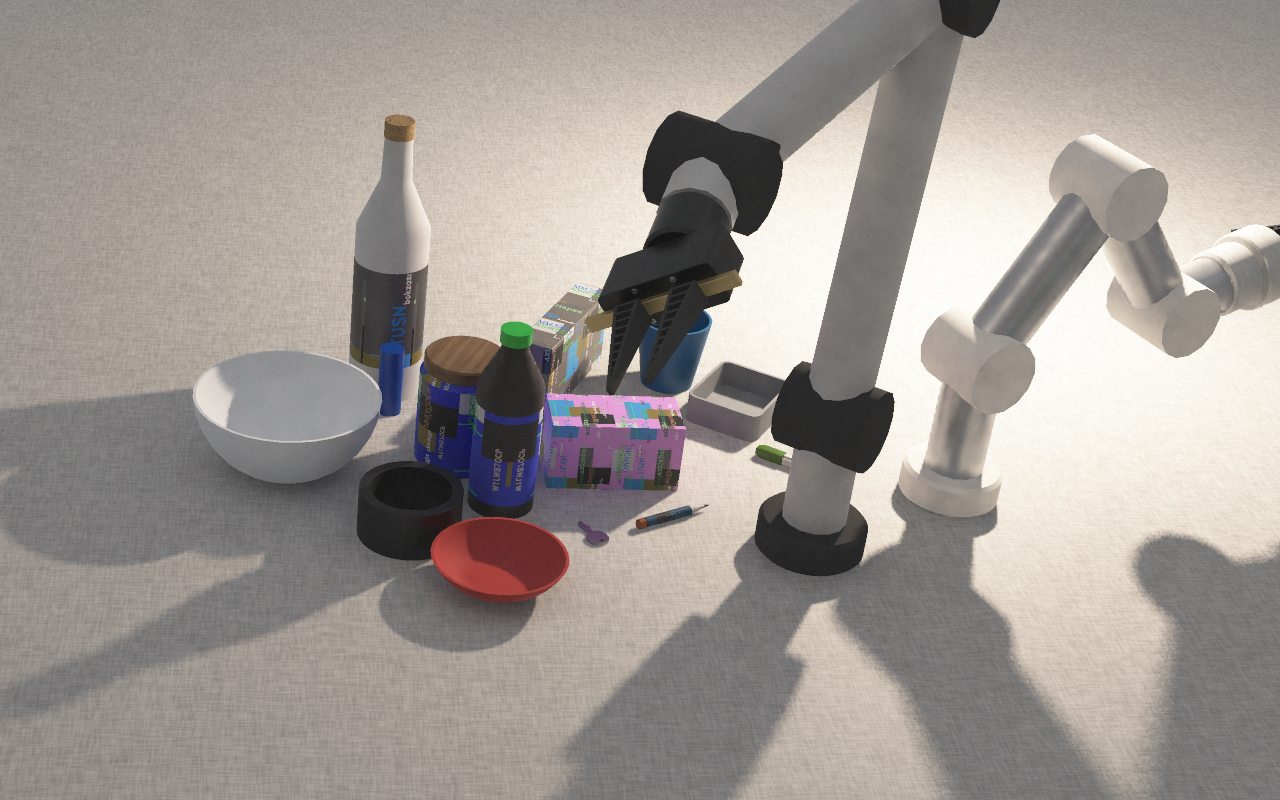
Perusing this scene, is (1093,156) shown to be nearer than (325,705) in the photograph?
No

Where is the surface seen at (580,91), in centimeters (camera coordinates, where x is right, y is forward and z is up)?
(-8.9, 294.0, 46.1)

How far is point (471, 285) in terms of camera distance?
232.7 centimetres

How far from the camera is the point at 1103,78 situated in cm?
328.5

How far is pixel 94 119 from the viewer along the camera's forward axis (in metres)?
2.630

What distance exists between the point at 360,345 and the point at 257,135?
71.6cm

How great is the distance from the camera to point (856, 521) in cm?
189.8

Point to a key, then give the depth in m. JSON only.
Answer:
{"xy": [594, 535], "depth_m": 1.881}

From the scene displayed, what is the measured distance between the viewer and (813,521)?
186.2 centimetres

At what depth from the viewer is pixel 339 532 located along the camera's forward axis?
1.840 metres

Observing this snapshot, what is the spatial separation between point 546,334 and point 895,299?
42.4cm

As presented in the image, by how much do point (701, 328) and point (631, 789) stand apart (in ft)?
2.333

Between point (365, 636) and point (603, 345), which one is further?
point (603, 345)

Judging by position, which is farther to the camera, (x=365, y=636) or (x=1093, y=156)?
(x=1093, y=156)

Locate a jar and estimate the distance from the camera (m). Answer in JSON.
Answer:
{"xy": [449, 401], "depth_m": 1.899}

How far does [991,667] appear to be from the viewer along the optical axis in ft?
5.818

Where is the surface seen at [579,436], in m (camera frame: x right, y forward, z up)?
(-0.059, 1.926, -0.036)

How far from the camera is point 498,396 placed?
5.997 ft

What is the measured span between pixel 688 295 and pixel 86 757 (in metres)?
0.590
